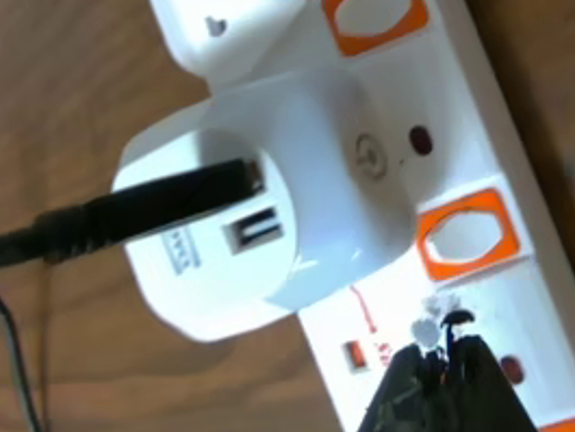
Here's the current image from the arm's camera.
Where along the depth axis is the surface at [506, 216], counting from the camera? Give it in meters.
0.151 m.

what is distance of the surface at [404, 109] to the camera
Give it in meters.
0.154 m.

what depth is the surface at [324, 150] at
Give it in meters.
0.133 m.

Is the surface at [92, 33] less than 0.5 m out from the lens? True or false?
True.

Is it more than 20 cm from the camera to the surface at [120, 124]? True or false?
True.

